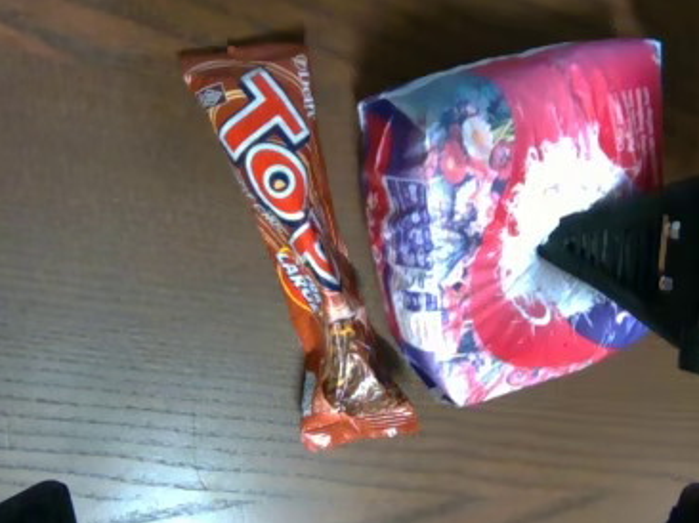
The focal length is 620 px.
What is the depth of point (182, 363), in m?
0.268
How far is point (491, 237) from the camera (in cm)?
23.8
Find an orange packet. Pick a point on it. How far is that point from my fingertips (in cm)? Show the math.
Where the fingertips would meet: pixel (364, 518), depth ~ 9.5 cm
Orange packet: pixel (247, 81), depth ~ 23.4 cm
Ahead = object depth - fingertip depth = 23.4 - 9.5 = 13.9 cm
Right of the fingertips ~ -4.6 cm
Down from the fingertips ~ -11.6 cm
Total distance = sqrt(ahead**2 + right**2 + down**2) = sqrt(13.9**2 + (-4.6)**2 + (-11.6)**2) = 18.7 cm
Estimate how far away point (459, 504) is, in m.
0.322
